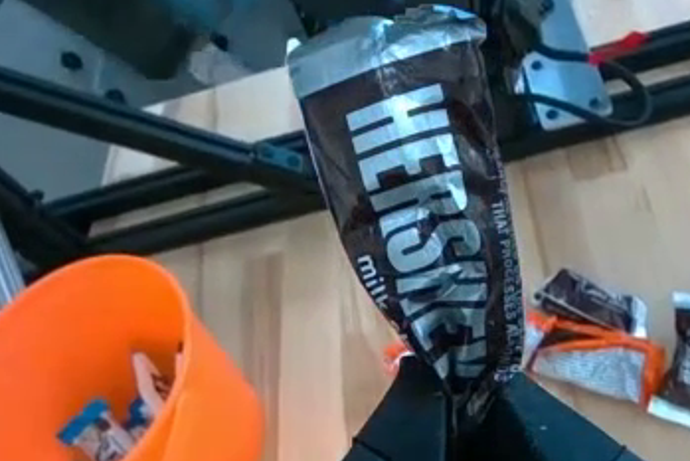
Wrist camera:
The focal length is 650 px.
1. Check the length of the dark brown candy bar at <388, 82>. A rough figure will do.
about 5 cm
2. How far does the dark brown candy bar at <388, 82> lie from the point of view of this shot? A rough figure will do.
about 9 cm
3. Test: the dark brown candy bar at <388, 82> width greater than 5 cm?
no
